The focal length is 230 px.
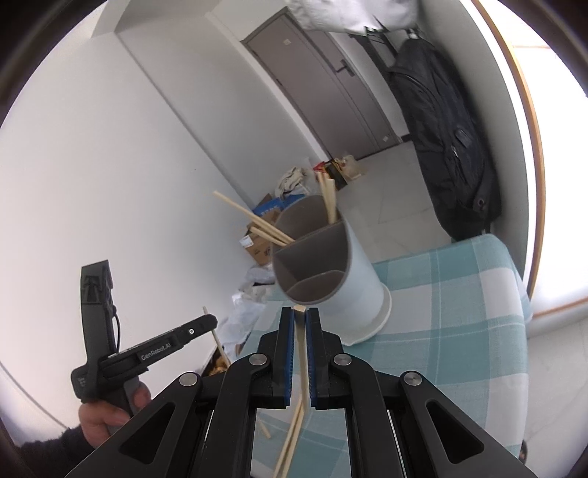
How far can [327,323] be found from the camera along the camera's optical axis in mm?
262

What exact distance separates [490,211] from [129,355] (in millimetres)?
590

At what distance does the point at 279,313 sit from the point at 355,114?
7.699ft

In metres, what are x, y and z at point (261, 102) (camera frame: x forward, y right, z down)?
(1.847, -0.387, -1.501)

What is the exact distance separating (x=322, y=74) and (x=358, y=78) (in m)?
0.38

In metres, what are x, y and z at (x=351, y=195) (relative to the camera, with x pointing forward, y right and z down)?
(1.732, 0.402, -0.474)

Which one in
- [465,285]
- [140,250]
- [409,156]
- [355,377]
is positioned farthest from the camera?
[409,156]

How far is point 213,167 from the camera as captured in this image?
4.247 ft

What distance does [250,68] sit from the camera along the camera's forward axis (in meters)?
1.80

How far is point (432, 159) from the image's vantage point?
1.159 feet

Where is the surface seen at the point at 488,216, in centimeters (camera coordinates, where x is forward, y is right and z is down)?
(35.0, 39.5, -8.0)

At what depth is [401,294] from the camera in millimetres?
299

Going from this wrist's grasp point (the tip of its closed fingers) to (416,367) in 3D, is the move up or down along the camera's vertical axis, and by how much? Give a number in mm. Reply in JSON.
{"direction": "down", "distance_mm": 88}

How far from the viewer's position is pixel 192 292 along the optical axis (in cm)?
106.3

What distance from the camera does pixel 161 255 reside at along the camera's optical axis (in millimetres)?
966

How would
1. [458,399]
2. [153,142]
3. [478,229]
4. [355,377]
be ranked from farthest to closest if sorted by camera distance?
[153,142]
[478,229]
[458,399]
[355,377]

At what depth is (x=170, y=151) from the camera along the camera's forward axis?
106.1cm

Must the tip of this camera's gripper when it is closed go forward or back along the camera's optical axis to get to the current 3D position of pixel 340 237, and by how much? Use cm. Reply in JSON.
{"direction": "forward", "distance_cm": 12.8}

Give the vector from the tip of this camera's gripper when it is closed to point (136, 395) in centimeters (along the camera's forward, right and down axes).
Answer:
(0.6, -15.2, 9.2)

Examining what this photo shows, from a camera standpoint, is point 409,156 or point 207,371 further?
point 409,156

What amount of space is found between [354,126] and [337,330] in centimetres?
244.2

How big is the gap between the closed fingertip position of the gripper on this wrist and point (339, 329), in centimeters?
15.5

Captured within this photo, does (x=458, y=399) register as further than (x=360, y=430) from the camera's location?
Yes

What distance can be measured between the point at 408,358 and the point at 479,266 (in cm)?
16.1

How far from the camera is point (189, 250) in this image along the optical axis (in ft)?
3.60

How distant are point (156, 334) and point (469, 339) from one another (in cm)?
113.3

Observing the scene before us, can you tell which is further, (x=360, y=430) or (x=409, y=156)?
(x=409, y=156)
